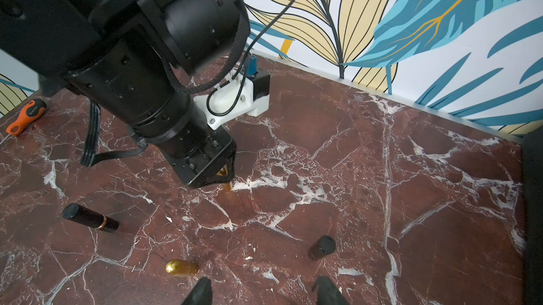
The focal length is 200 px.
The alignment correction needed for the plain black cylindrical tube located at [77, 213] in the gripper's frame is 0.240 m left and 0.074 m down.
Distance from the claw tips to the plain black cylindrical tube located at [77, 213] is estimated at 0.291 m.
